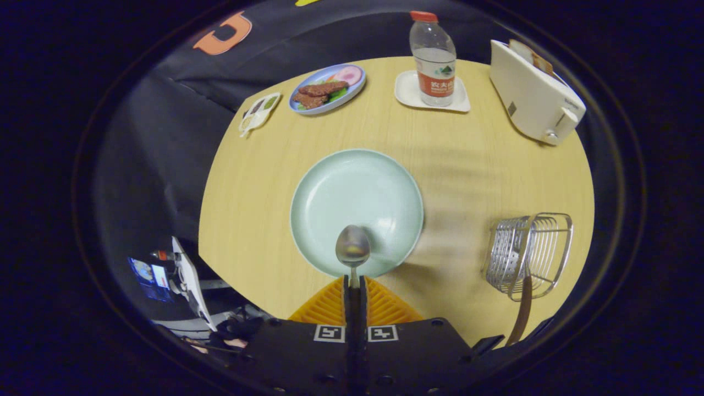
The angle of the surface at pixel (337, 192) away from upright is 87 deg.
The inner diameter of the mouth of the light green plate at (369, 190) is 7.6 inches.
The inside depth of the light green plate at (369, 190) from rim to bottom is 0.9 inches.
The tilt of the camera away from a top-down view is 24 deg.
